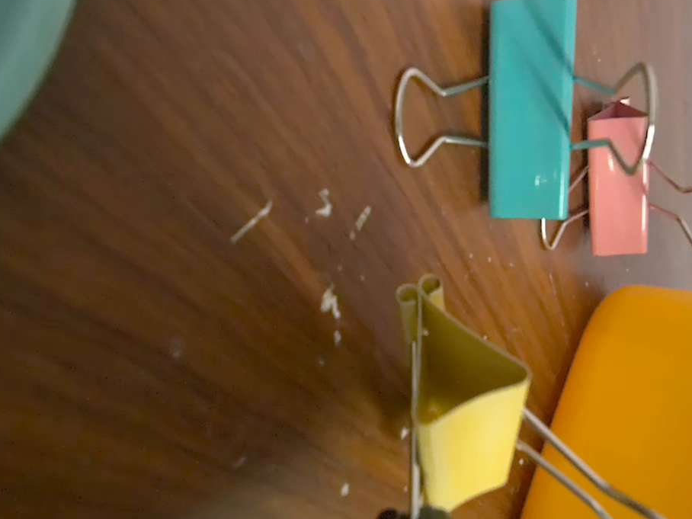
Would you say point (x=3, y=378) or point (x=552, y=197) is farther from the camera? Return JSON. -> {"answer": "point (x=552, y=197)"}
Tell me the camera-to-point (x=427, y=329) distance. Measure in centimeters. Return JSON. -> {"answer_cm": 10.4}
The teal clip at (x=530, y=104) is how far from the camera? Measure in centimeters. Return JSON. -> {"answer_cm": 12.3}
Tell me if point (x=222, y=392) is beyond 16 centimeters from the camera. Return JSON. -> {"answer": false}
